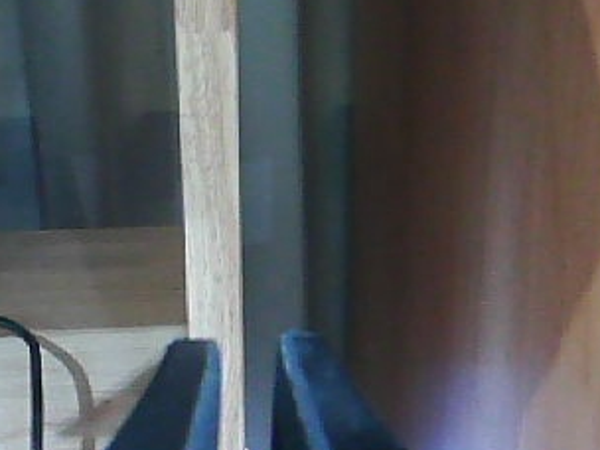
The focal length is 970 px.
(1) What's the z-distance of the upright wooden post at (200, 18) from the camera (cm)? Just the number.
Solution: 26.1
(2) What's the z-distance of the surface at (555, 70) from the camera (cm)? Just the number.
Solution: 40.6
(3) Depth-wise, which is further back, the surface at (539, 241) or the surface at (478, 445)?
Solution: surface at (478, 445)
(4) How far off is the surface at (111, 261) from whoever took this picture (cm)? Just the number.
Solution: 57.8
